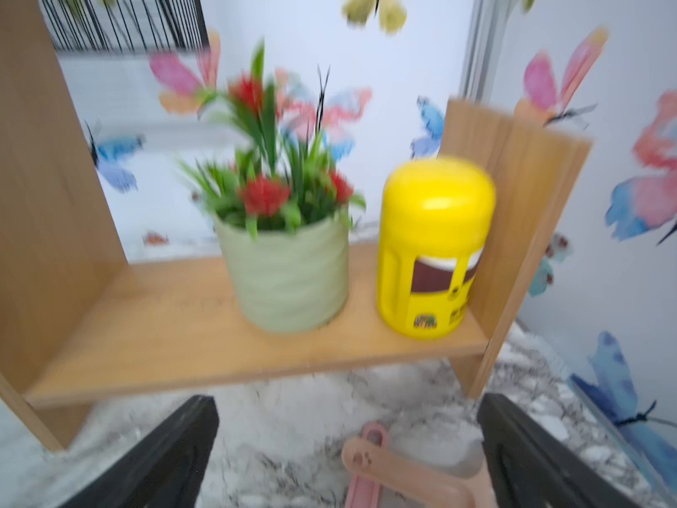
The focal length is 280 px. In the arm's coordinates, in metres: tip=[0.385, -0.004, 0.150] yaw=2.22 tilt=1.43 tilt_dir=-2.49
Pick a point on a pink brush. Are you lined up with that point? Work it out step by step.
Pink brush: pixel (372, 436)
Going straight down, the gripper lands: below the picture
Offset right in the picture ≈ 0.030 m
Offset up in the picture ≈ 0.068 m
Picture right, in the arm's axes = (cos(yaw), sin(yaw)) = (cos(2.22), sin(2.22)) = (-0.605, 0.797)
Picture up, in the arm's axes = (-sin(yaw), cos(yaw)) = (-0.797, -0.605)
Move = offset right * picture right + offset up * picture up = 0.030 * (-0.605, 0.797) + 0.068 * (-0.797, -0.605) = (-0.072, -0.017) m
Target = tip + move = (0.385, -0.004) + (-0.072, -0.017) = (0.313, -0.021) m
Distance to move = sqrt((-0.072)^2 + (-0.017)^2) = 0.074 m
Lined up (within 0.02 m)? 0.074 >= 0.02, so no
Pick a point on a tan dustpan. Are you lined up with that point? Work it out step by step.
Tan dustpan: pixel (392, 471)
Going straight down, the gripper lands: below the picture
Offset right in the picture ≈ 0.041 m
Offset up in the picture ≈ 0.039 m
Picture right, in the arm's axes = (cos(yaw), sin(yaw)) = (cos(2.22), sin(2.22)) = (-0.605, 0.797)
Picture up, in the arm's axes = (-sin(yaw), cos(yaw)) = (-0.797, -0.605)
Move = offset right * picture right + offset up * picture up = 0.041 * (-0.605, 0.797) + 0.039 * (-0.797, -0.605) = (-0.056, 0.009) m
Target = tip + move = (0.385, -0.004) + (-0.056, 0.009) = (0.329, 0.005) m
Distance to move = sqrt((-0.056)^2 + 0.009^2) = 0.057 m
Lined up (within 0.02 m)? 0.057 >= 0.02, so no
